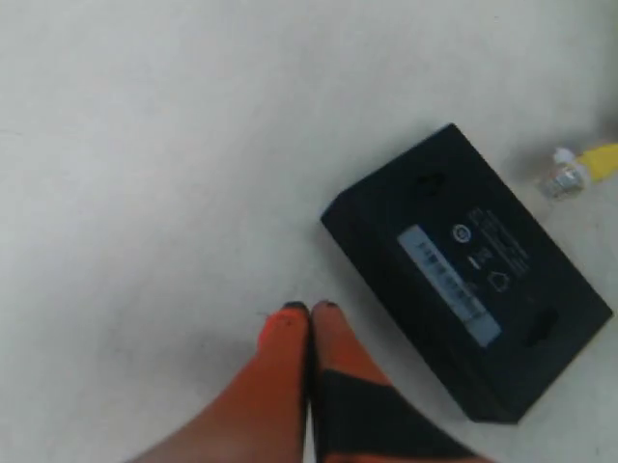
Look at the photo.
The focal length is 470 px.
sensor-to-point (152,88) distance	7 inches
point (94,339) depth (from camera)	5 inches
direct distance point (94,339)–point (182,169)	2 inches
camera range to point (249,129)	7 inches
